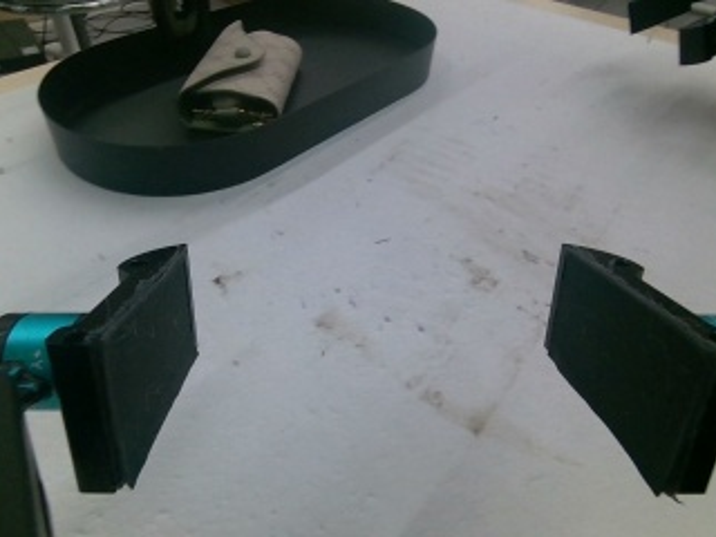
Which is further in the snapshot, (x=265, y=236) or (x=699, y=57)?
(x=699, y=57)

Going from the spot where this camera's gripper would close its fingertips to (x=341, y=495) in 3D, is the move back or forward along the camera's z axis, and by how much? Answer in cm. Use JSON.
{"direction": "forward", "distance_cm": 3.6}

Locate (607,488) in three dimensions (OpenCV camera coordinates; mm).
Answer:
(80, 71, 160)

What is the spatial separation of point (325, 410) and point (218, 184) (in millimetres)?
140

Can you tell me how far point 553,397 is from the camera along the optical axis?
18.3cm

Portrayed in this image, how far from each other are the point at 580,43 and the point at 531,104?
0.161 m

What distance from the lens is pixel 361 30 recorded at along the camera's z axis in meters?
0.426

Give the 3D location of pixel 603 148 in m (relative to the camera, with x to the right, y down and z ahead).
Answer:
(0.158, -0.077, 0.323)

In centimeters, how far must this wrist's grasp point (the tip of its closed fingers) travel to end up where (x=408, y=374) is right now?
7.9

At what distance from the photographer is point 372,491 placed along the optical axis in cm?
15.2

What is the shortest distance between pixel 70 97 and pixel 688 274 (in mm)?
358

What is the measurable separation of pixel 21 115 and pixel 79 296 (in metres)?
0.178

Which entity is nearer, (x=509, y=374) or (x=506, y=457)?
(x=506, y=457)

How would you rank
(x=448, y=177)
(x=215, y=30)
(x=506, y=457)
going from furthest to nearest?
(x=215, y=30), (x=448, y=177), (x=506, y=457)

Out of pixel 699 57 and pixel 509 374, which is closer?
pixel 509 374

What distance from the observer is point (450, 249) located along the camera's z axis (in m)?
0.238

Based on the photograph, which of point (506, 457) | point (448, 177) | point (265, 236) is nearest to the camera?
point (506, 457)

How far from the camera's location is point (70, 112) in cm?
29.3

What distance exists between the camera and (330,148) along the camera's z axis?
29.4 cm

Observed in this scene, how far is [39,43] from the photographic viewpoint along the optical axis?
1.647m

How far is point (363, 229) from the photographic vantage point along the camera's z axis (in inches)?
9.57

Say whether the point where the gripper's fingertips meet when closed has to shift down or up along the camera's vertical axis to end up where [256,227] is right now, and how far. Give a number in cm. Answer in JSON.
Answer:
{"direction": "up", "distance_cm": 2.8}

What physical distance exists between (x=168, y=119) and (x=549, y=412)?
271 mm

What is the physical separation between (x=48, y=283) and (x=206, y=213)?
0.078m

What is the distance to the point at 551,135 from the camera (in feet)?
1.085

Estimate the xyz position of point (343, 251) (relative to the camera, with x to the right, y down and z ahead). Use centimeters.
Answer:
(-0.7, -0.8, 22.9)

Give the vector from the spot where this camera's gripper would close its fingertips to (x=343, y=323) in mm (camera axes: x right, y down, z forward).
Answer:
(-9, 15, 85)
